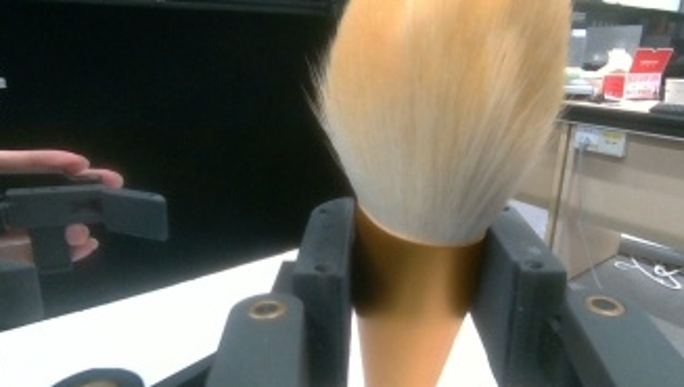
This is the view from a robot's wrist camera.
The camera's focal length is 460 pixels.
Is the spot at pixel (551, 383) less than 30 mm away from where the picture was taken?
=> no
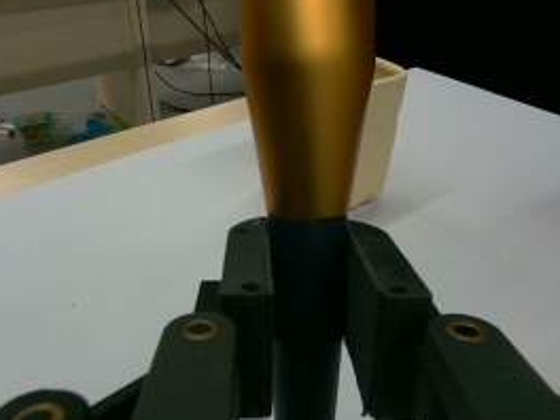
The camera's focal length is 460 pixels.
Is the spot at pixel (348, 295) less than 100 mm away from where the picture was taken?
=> yes
